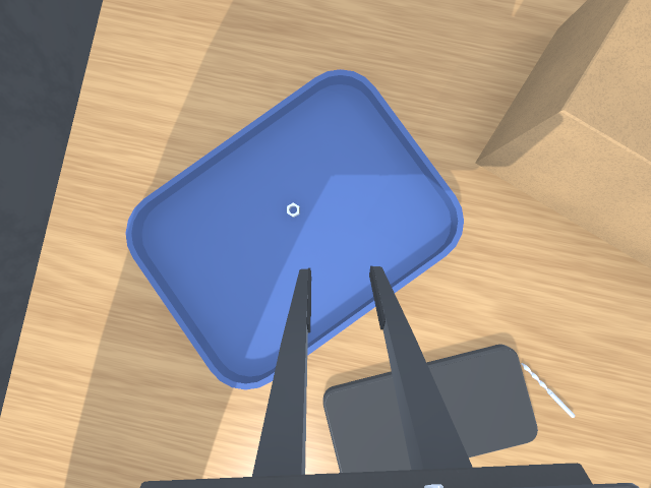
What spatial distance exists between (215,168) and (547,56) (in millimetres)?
272

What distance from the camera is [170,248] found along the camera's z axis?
20.8cm

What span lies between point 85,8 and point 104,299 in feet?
1.07

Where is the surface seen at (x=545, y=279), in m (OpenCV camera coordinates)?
(0.177, 0.028, 0.207)

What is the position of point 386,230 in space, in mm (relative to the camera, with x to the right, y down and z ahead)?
(49, -11, 206)

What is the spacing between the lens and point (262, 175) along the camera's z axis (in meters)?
0.21

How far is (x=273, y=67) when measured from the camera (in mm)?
214

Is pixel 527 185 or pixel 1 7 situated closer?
pixel 527 185

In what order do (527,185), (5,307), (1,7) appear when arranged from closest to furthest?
(527,185) → (1,7) → (5,307)

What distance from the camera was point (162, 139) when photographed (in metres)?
0.21

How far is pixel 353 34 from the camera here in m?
0.21

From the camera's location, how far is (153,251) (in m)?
0.21

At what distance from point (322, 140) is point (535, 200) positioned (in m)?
0.18

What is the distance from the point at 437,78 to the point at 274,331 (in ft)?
0.81

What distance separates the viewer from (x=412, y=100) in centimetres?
21.2

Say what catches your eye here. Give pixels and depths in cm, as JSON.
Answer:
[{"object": "nut", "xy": [289, 207], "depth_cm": 20.2}, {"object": "tray", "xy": [256, 249], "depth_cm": 20.7}, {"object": "phone", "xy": [469, 397], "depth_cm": 19.7}]

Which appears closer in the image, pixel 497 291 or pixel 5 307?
pixel 497 291

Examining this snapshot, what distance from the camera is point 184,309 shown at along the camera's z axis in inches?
8.08
